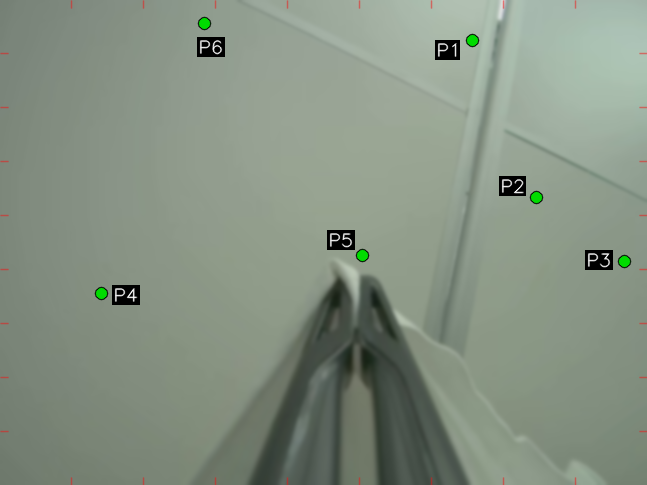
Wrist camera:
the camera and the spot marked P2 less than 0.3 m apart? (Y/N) N
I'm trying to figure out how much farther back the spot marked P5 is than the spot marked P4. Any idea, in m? About 0.081 m further away.
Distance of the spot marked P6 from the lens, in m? Close to 0.458 m.
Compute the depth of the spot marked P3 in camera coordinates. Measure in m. I'd estimate 0.592 m.
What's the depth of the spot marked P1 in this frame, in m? About 0.569 m.
